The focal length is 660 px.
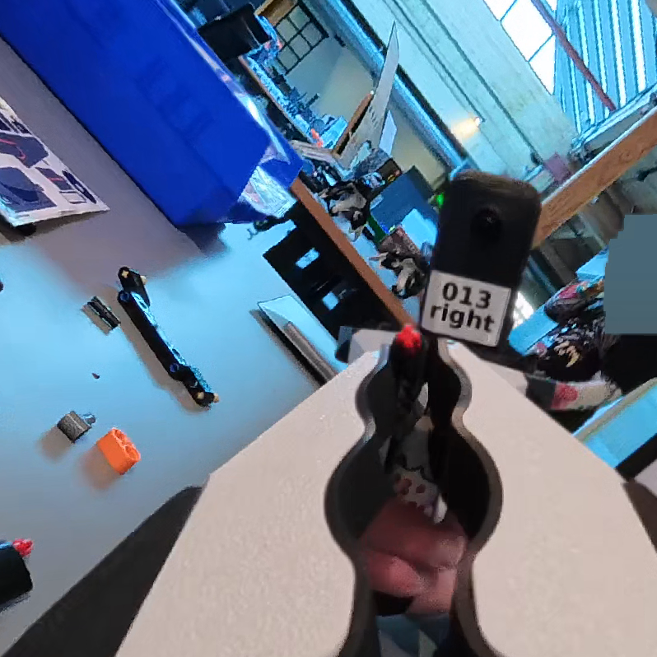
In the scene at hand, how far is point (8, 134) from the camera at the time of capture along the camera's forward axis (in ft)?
1.33

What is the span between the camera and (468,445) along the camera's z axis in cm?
9.8

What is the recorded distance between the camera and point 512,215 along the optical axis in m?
0.30

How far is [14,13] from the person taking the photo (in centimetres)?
54.6

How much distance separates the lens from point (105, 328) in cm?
32.6

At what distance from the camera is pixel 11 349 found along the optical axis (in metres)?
0.26

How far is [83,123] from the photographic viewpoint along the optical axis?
554 mm

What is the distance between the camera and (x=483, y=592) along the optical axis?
0.07 meters
